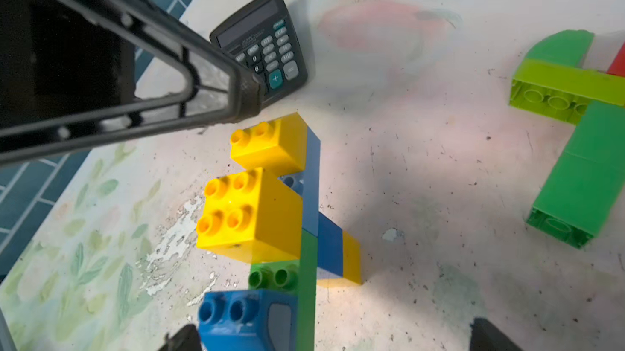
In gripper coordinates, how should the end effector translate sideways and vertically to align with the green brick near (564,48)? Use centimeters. 16.6 cm right, 6.8 cm up.
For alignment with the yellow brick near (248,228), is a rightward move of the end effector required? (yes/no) No.
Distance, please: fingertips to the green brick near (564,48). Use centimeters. 23.9 cm.
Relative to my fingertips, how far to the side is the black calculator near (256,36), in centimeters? 10.1 cm left.
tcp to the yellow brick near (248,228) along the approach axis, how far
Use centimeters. 3.4 cm.
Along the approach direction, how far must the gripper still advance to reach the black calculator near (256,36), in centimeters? 36.7 cm.
